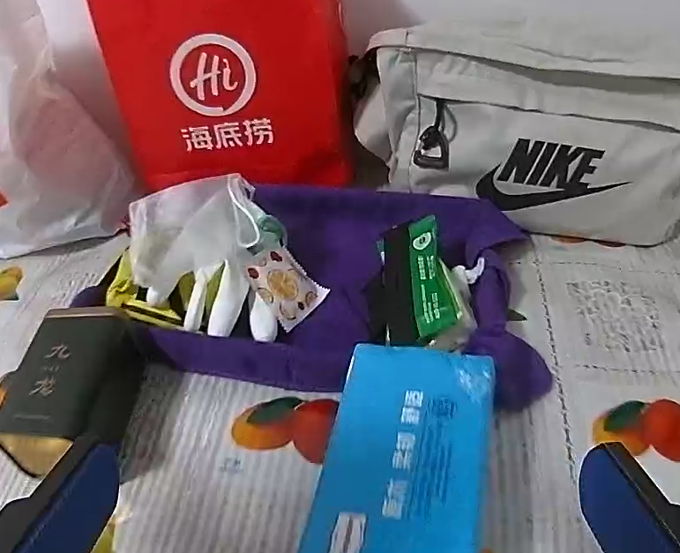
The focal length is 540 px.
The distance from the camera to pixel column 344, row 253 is 0.500 meters.
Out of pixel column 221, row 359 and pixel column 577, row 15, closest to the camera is pixel column 221, row 359.
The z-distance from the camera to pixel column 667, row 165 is 0.427 meters.
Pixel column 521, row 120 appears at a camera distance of 0.442 meters.
